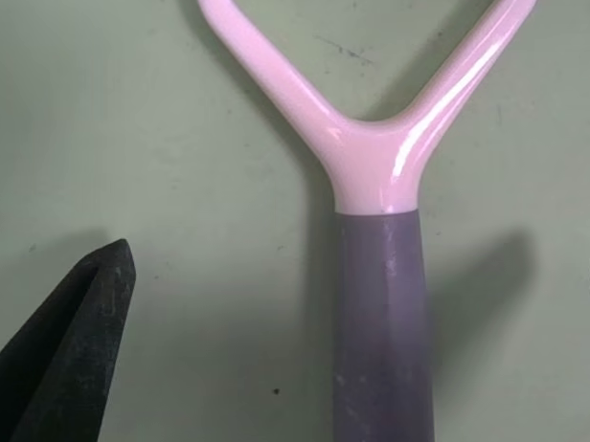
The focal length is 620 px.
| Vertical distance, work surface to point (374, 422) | 18 mm |
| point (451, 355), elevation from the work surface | 0 mm |
